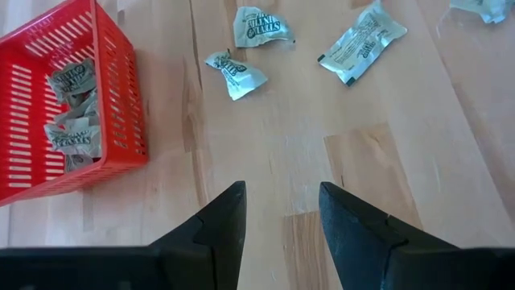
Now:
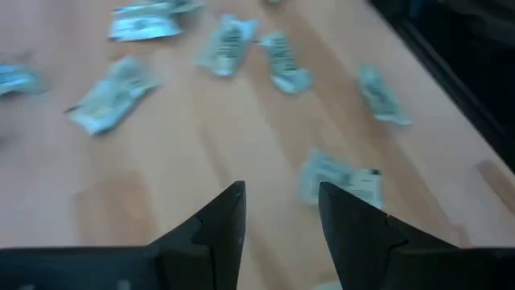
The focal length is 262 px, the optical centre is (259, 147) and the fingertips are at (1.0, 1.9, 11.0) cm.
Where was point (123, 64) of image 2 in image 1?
[369, 11]
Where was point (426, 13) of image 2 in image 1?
out of view
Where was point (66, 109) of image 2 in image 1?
[317, 57]
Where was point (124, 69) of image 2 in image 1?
[370, 17]
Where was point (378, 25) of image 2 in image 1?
out of view
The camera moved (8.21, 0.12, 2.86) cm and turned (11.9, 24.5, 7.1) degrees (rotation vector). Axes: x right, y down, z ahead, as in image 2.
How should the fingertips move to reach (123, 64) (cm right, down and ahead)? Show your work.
Match in image 1: (369, 11)
Lens distortion: small
With the camera's turn undone = (369, 11) rotated by (-11.9, -24.5, -7.1) degrees = (236, 77)
Disparity in x = 236 - 123 = 113 px
Pixels from centre = 236 - 259 = -23 px
Depth = (focal length * move right - pixels from centre * move ahead) / disparity = (262 * 8.21 - (-23) * 2.86) / 113 = (2151.02 - (-65.78)) / 113 = 2216.8 / 113 = 19.6 cm
Right of the camera ≈ -10.3 cm
Down from the camera ≈ -6.3 cm
Offset = (right, down, depth) - fingertips = (-10.3, -6.3, 19.6) - (1.0, 1.9, 11.0) = (-11.3, -8.2, 8.6) cm
Is that point where the fingertips would close? no
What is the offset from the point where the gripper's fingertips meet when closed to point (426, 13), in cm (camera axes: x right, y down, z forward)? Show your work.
Match in image 1: out of view, so can't triangulate
Depth ≈ 23.8 cm
Right of the camera ≈ 15.4 cm
Down from the camera ≈ -12.4 cm
Offset = (right, down, depth) - fingertips = (15.4, -12.4, 23.8) - (1.0, 1.9, 11.0) = (14.4, -14.3, 12.8) cm
Is that point where the fingertips would close? no
